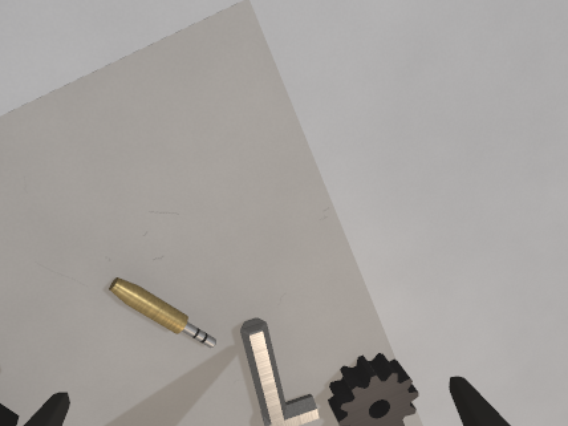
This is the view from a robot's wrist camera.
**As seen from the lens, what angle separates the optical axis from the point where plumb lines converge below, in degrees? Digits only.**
27

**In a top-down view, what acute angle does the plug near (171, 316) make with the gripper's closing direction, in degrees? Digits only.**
45

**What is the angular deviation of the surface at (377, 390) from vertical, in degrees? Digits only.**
90

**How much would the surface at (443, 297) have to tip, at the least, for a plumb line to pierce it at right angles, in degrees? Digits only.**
0

